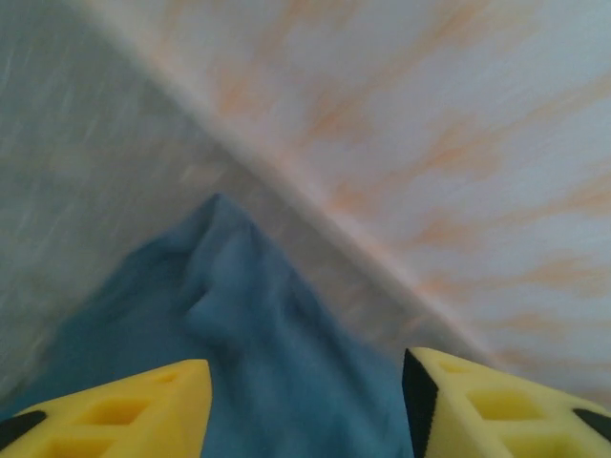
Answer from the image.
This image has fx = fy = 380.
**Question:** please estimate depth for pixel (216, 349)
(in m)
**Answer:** 0.303 metres

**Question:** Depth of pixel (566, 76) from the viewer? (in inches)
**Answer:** 7.5 inches

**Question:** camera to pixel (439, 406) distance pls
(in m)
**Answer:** 0.070 metres

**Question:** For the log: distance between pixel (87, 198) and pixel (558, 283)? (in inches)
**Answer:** 14.9 inches

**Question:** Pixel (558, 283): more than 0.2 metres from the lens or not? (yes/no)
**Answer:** Yes

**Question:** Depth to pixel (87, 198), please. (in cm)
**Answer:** 27.9 centimetres

